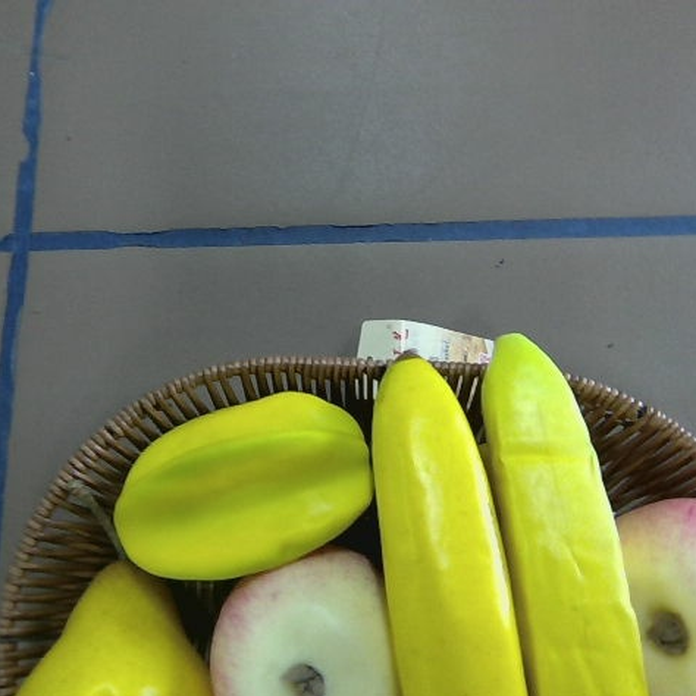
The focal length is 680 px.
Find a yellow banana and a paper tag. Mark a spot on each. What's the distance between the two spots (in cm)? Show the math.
Yellow banana: at (454, 635), depth ≈ 20.2 cm
Paper tag: at (385, 338), depth ≈ 32.1 cm
Difference in the image plane ≈ 9.0 cm
Depth difference = 32.1 - 20.2 = 11.9 cm
Total distance = √(difference in the image plane² + depth difference²) = √(9.0² + 11.9²) = 14.9 cm
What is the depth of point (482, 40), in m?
0.359
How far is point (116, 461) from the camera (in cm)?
28.1
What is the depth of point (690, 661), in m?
0.209
